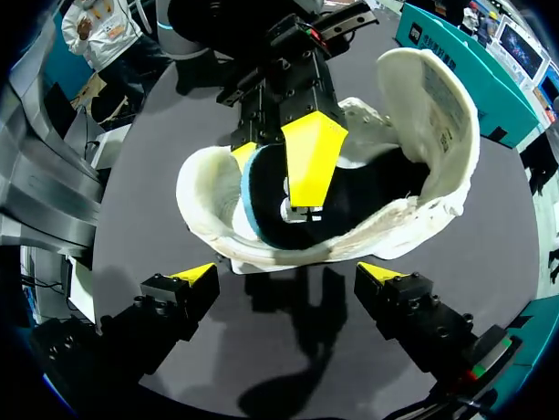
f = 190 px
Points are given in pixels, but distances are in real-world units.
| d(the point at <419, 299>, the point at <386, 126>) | 0.109 m. |
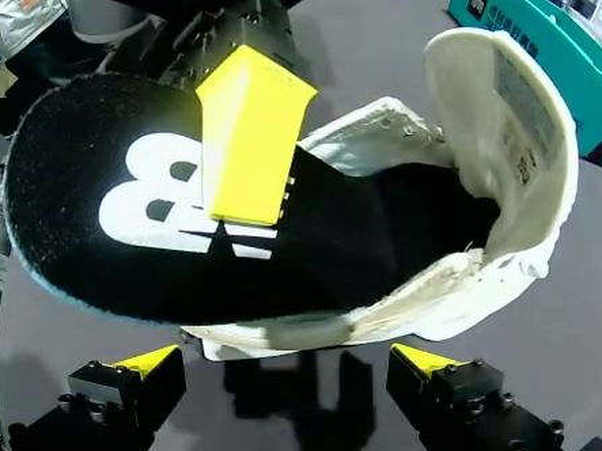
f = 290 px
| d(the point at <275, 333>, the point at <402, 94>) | 0.280 m. |
